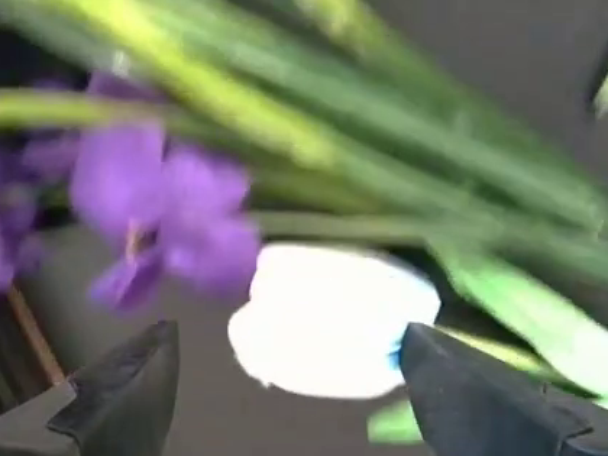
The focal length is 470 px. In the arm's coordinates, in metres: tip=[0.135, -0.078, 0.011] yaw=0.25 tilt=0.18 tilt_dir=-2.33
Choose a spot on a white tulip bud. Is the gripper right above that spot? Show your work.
White tulip bud: pixel (326, 322)
Going straight down, the gripper lands at: (296, 346)
Offset right in the picture ≈ 0.005 m
Offset up in the picture ≈ 0.013 m
Picture right, in the arm's axes = (cos(yaw), sin(yaw)) = (cos(0.25), sin(0.25)) = (0.969, 0.247)
Picture up, in the arm's axes = (-sin(yaw), cos(yaw)) = (-0.247, 0.969)
Move = offset right * picture right + offset up * picture up = 0.005 * (0.969, 0.247) + 0.013 * (-0.247, 0.969) = (0.002, 0.014) m
Target = tip + move = (0.135, -0.078) + (0.002, 0.014) = (0.137, -0.064) m
Length of the move = sqrt(0.002^2 + 0.014^2) = 0.014 m
Lined up (within 0.02 m)? 0.014 < 0.02, so yes
